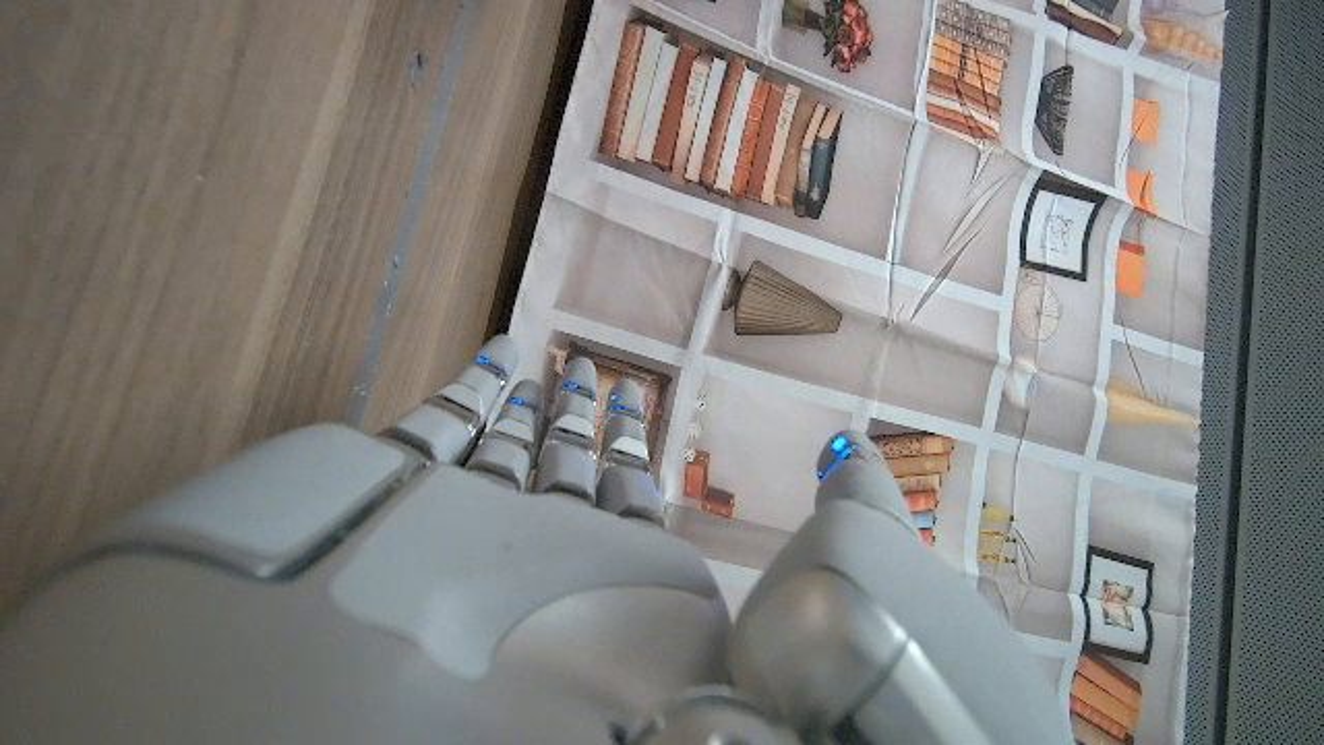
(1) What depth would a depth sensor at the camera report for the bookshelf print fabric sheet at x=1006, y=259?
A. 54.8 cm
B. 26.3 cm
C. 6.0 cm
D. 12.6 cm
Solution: A
